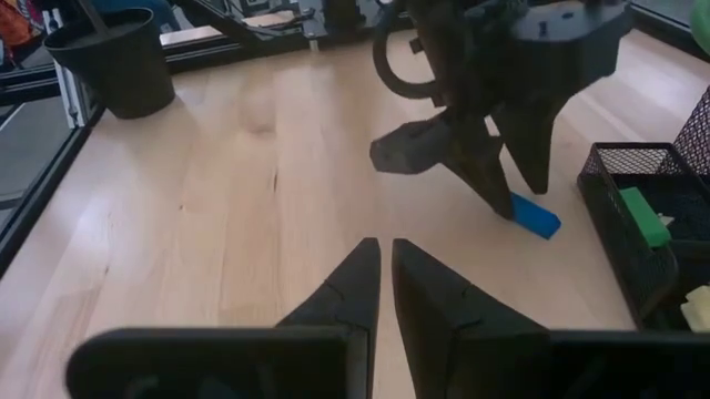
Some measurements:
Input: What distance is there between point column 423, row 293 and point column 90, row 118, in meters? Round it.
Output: 0.54
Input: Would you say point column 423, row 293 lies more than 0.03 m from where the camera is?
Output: Yes
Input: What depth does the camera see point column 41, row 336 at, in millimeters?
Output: 252
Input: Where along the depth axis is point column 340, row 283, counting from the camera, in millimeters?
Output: 73
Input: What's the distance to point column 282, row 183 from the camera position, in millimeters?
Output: 335
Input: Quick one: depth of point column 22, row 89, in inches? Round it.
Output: 21
